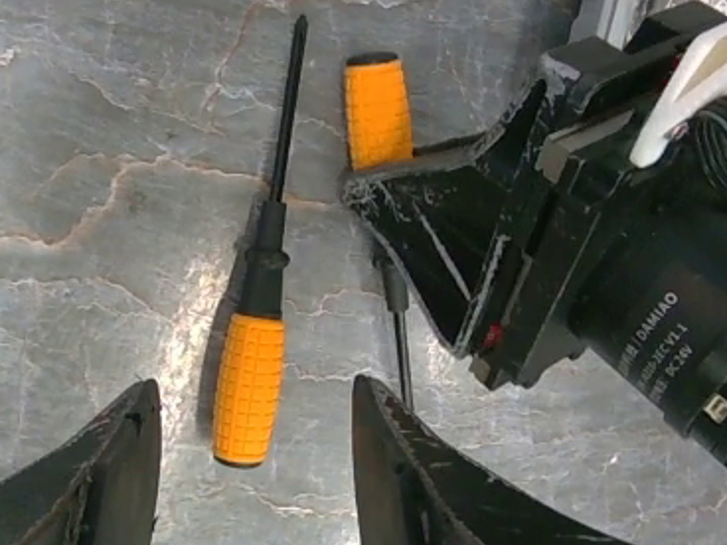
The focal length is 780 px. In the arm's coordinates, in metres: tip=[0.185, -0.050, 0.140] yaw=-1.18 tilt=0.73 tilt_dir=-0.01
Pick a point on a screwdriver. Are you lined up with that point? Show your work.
Screwdriver: at (249, 374)
Spot straight below the gripper: (129, 286)
Error right in the picture ≈ 0.037 m
Error up in the picture ≈ -0.030 m
Picture right, in the arm's axes = (cos(yaw), sin(yaw)) = (cos(-1.18), sin(-1.18)) = (0.381, -0.925)
Picture up, in the arm's axes = (-sin(yaw), cos(yaw)) = (0.925, 0.381)
Move = error right × picture right + error up × picture up = 0.037 × (0.381, -0.925) + (-0.030) × (0.925, 0.381) = (-0.014, -0.046) m
New position = tip + move = (0.185, -0.050) + (-0.014, -0.046) = (0.171, -0.096) m
Distance to move = √((-0.014)² + (-0.046)²) = 0.048 m
Lined up (within 0.02 m)? 0.048 ≥ 0.02, so no
